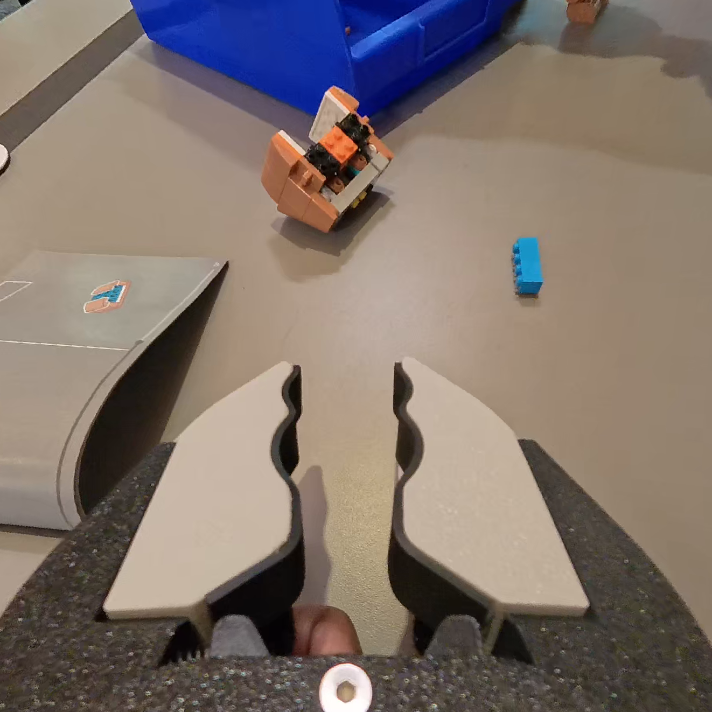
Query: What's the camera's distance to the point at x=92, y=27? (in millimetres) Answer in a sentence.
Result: Its depth is about 471 mm.
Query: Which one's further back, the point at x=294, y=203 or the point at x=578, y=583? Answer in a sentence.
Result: The point at x=294, y=203 sits farther back.
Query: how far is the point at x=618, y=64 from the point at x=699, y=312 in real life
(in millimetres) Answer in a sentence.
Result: I'd say 242 mm.
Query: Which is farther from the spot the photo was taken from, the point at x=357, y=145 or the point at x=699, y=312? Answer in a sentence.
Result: The point at x=357, y=145 is farther.
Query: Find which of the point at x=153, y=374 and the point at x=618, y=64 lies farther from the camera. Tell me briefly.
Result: Probably the point at x=618, y=64.
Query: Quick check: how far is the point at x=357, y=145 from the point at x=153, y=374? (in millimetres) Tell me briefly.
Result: Best guess: 164 mm.
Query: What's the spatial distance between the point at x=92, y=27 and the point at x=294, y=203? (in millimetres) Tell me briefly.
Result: Approximately 405 mm.
